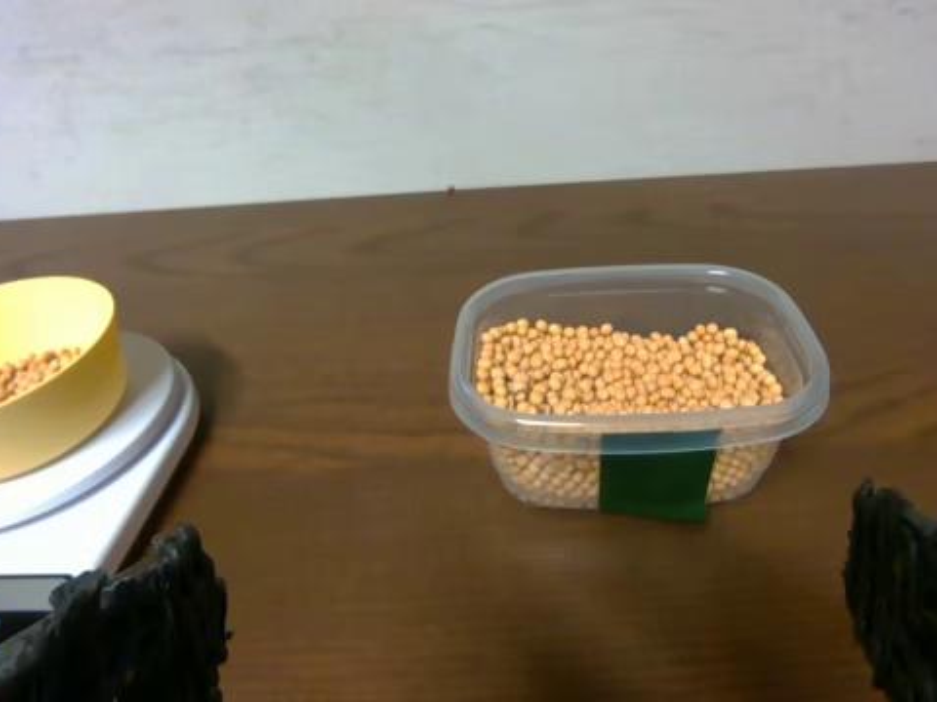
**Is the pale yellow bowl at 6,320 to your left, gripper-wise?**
yes

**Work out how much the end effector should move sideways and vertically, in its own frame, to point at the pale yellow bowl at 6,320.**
left by 271 mm; down by 55 mm

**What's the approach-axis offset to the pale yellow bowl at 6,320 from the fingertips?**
237 mm

